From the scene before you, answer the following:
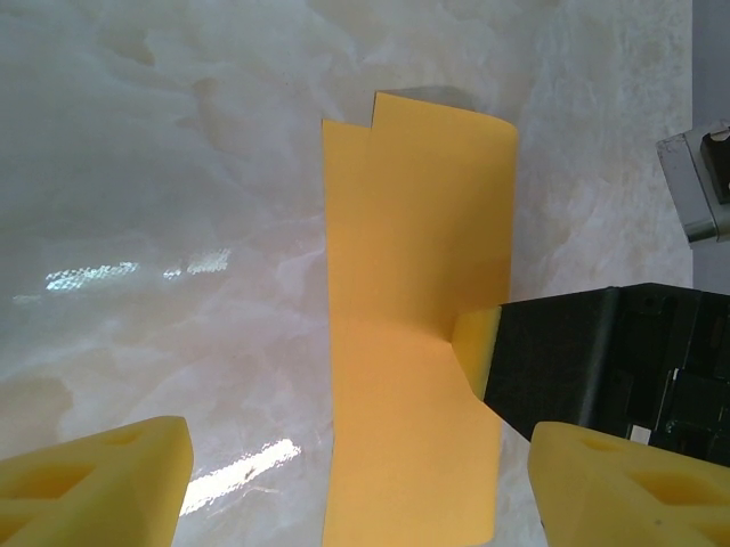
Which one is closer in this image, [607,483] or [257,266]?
[607,483]

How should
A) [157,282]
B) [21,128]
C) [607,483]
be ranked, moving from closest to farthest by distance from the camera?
[607,483] < [21,128] < [157,282]

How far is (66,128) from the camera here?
0.383ft

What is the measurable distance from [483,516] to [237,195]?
218mm

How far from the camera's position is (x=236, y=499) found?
15.3cm

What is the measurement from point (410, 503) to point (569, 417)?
110 millimetres

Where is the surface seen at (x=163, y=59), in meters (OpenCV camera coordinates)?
(-0.057, -0.064, 0.131)

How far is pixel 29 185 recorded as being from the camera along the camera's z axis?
0.11 metres

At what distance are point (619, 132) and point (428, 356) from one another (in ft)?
0.86

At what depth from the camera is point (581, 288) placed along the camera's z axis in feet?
1.03

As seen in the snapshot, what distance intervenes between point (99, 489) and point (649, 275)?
0.46 meters

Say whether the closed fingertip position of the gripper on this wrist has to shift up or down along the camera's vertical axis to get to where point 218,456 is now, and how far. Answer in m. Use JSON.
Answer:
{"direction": "down", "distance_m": 0.025}

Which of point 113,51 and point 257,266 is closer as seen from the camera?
point 113,51

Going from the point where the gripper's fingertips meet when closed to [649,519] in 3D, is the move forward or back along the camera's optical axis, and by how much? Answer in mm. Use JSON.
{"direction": "back", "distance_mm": 35}

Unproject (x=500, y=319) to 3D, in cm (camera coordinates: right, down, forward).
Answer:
(4.7, 1.4, 14.7)

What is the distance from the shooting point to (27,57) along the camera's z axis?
0.11 m

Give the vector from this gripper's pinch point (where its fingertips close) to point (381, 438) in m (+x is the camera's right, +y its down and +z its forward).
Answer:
(0.010, 0.036, 0.101)

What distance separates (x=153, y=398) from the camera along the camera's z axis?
0.440 ft

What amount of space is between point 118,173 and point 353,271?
9.0 centimetres

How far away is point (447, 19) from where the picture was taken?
0.21 m

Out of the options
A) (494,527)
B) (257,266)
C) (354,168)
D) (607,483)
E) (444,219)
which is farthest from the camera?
(494,527)

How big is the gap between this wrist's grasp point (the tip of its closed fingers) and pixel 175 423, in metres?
0.04

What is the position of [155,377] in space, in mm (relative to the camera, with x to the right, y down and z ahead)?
(-61, 30, 134)

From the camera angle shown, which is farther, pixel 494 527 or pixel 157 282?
pixel 494 527

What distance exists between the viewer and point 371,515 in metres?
0.19

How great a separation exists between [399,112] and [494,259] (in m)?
0.10

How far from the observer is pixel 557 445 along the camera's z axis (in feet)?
0.27
